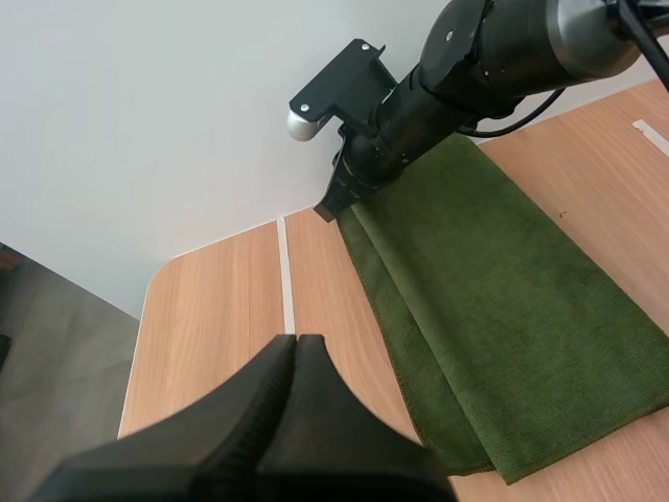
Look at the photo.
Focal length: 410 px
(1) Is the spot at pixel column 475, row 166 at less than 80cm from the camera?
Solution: Yes.
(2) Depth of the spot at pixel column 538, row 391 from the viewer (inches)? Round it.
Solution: 13in.
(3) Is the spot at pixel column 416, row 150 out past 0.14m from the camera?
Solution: Yes.
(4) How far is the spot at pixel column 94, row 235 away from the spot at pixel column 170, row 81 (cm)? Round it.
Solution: 26cm.
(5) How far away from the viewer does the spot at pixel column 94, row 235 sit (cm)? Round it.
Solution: 54cm.
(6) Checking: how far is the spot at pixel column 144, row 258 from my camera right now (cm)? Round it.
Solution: 59cm.
